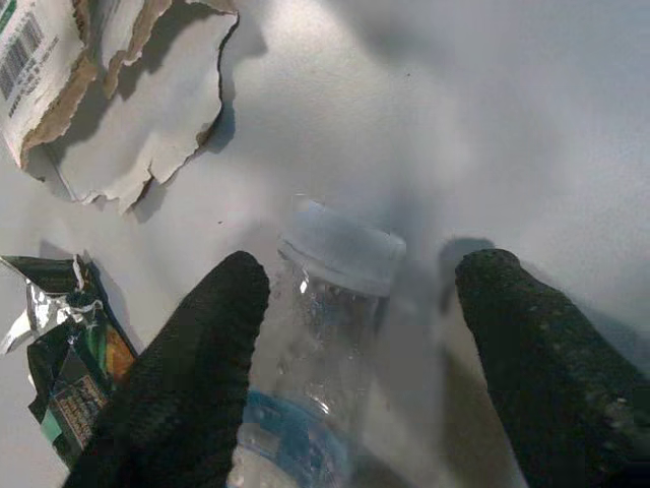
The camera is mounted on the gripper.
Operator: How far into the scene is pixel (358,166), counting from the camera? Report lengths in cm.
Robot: 11.5 centimetres
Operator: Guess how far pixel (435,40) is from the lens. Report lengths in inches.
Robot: 4.0 inches
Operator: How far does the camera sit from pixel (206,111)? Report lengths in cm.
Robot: 13.6 centimetres
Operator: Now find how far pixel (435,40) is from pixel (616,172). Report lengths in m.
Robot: 0.052 metres
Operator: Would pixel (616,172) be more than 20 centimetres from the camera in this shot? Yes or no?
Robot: no
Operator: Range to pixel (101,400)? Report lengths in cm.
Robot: 15.2 centimetres
